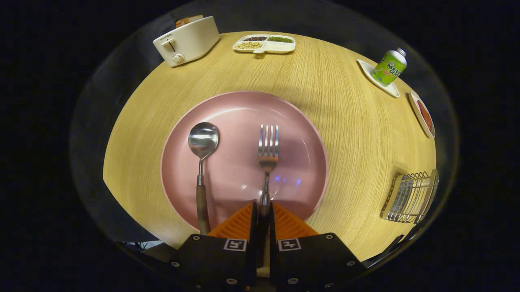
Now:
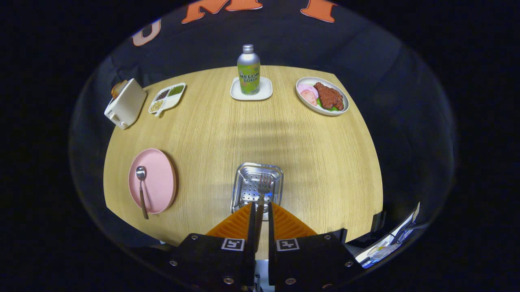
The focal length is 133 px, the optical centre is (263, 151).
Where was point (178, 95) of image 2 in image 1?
[289, 44]
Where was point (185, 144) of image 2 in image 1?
[323, 108]
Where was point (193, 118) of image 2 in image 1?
[327, 77]
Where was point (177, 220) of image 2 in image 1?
hidden
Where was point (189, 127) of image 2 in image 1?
[324, 86]
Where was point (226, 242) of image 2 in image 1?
on the gripper
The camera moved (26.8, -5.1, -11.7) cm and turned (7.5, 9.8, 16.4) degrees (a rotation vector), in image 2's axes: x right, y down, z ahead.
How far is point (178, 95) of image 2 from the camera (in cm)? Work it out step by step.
Same point in image 1: (289, 44)
Lens distortion: too large to triangulate
Estimated depth ≈ 39.9 cm
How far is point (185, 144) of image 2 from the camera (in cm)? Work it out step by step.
Same point in image 1: (323, 108)
Lens distortion: too large to triangulate
Estimated depth ≈ 33.7 cm
